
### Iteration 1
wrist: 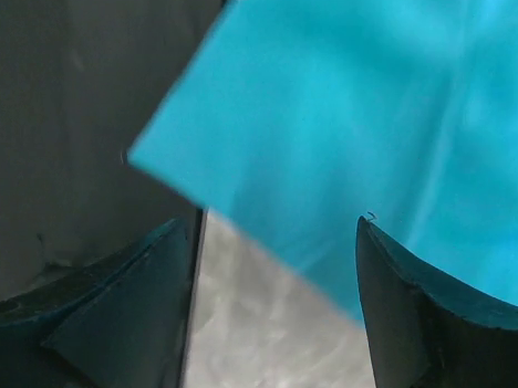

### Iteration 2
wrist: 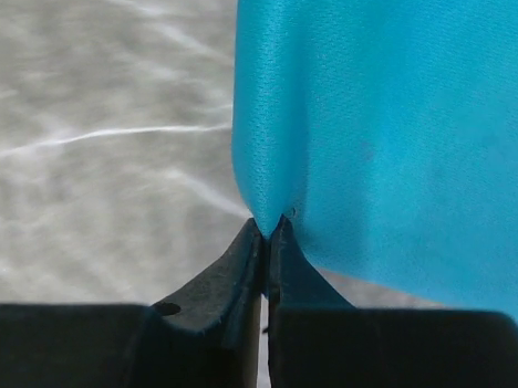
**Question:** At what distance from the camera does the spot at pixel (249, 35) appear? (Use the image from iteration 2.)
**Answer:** roughly 12.0 centimetres

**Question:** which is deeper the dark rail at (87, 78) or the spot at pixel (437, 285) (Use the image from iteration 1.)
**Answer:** the dark rail at (87, 78)

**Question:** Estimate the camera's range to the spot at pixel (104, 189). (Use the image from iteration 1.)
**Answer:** roughly 21.0 centimetres

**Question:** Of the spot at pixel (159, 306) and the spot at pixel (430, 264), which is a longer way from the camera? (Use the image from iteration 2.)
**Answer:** the spot at pixel (430, 264)

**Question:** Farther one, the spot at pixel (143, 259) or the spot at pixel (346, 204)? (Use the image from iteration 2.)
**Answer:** the spot at pixel (143, 259)

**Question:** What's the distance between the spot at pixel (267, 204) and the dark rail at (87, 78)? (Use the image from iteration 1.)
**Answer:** roughly 9.3 centimetres

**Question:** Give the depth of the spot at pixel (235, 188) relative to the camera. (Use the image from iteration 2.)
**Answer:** roughly 16.8 centimetres

